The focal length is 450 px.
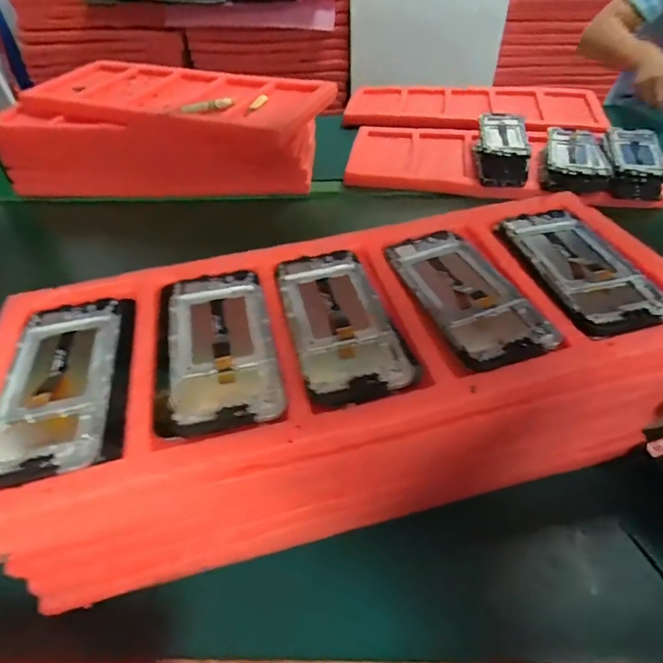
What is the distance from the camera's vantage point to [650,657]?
33.4cm

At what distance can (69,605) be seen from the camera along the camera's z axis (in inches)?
13.46

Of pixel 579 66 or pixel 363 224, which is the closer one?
pixel 363 224

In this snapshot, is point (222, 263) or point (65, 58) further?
point (65, 58)

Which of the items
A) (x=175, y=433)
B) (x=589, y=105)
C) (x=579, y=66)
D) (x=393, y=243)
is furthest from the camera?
(x=579, y=66)

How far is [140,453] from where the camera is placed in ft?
0.919

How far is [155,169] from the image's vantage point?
81.9cm

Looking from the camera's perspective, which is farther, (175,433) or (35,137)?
(35,137)

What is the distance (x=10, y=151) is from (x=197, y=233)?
34.9 centimetres

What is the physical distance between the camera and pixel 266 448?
28.1 cm

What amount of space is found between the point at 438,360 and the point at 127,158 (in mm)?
734

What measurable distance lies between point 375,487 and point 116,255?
77.2 cm

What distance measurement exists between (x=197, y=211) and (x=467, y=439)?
679 millimetres

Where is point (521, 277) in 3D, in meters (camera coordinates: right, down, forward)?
(0.157, -0.044, 0.375)

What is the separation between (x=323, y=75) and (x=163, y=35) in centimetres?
60.1

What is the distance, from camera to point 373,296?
37.3 centimetres

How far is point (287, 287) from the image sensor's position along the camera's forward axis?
15.08 inches

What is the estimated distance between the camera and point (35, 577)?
323 mm

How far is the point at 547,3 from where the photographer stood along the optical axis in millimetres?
1402

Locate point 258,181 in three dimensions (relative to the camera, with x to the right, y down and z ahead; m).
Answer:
(-0.132, -0.270, 0.818)

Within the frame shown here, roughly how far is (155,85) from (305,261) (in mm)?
751

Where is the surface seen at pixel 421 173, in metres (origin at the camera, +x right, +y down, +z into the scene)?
(0.203, -0.359, 1.028)

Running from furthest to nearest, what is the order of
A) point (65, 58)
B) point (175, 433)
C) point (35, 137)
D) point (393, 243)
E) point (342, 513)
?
point (65, 58) > point (35, 137) > point (393, 243) > point (342, 513) > point (175, 433)
